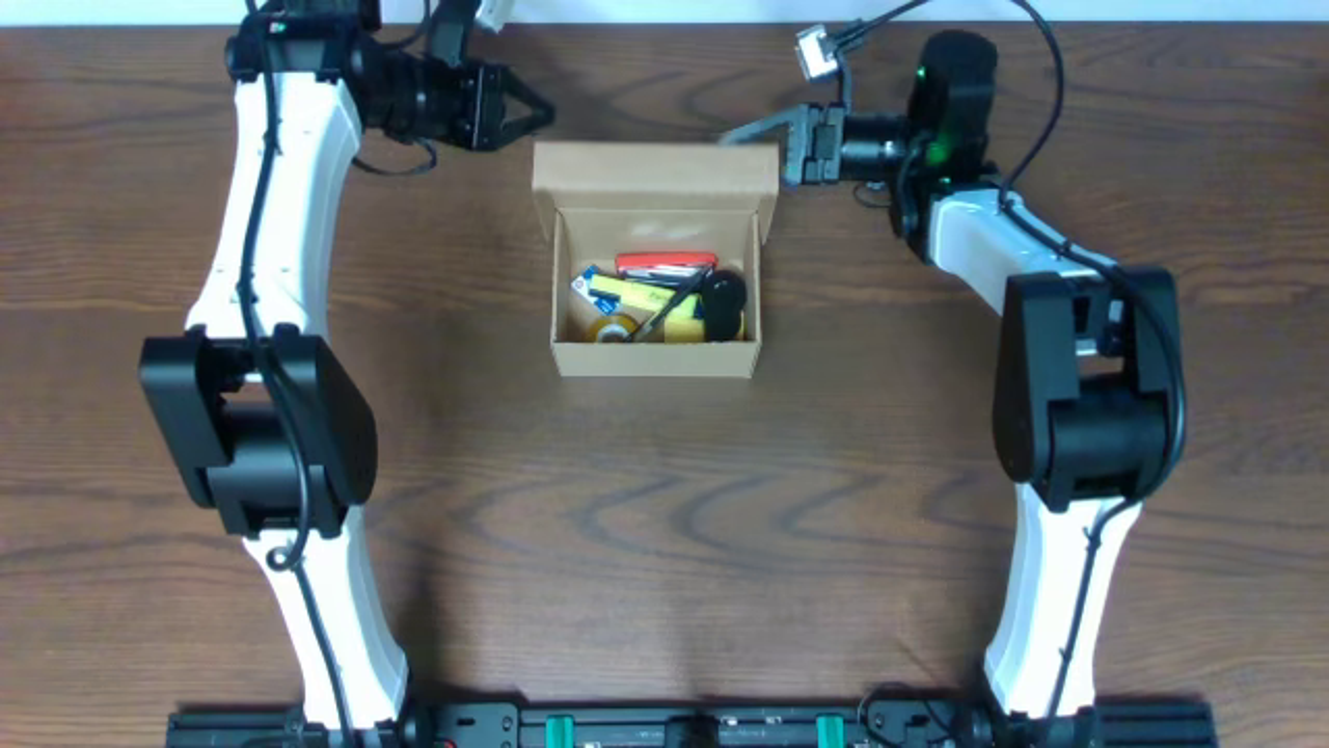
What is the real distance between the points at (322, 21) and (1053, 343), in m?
0.48
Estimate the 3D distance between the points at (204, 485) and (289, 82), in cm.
24.3
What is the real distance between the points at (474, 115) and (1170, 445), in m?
0.52
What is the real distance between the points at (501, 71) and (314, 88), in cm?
17.6
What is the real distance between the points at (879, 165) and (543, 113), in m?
0.28
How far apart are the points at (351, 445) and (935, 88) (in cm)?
50.4
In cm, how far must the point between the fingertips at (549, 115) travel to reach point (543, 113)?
1.3
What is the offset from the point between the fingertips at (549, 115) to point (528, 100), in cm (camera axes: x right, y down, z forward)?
-1.3, -0.4, -3.0
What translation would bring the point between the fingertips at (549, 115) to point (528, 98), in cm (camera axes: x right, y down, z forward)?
-1.3, -0.5, -3.1
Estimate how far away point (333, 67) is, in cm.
57.3
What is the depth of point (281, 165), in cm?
54.2
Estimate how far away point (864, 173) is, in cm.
80.3
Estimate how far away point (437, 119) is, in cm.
71.1
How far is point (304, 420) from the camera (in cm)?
50.2
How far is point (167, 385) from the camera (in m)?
0.48
